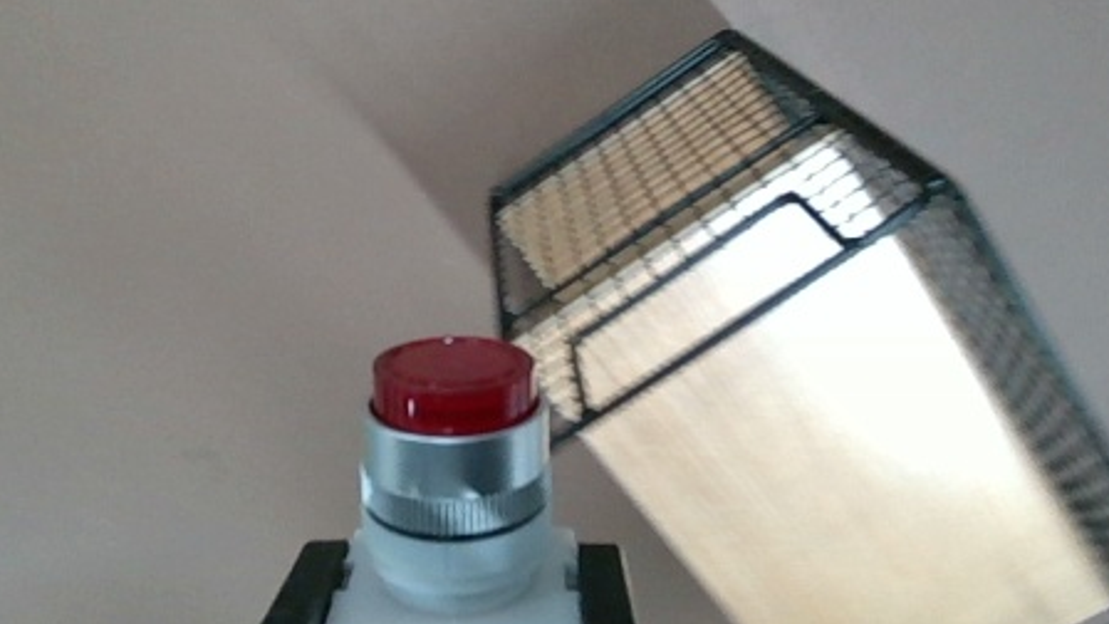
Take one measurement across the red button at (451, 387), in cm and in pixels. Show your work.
Physical size ≈ 2.3 cm
Endpoints: (375, 387), (535, 387)
Size in pixels = 535 − 375 = 160 px
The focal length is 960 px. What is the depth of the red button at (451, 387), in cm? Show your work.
Depth = focal length × physical size ÷ size in pixels = 960 × 2.3 ÷ 160 = 13.8 cm
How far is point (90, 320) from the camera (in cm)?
54.6
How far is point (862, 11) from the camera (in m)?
0.49
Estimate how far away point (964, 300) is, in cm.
36.4
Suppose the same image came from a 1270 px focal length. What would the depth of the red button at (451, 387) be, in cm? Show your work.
Depth = focal length × physical size ÷ size in pixels = 1270 × 2.3 ÷ 160 = 18.3 cm
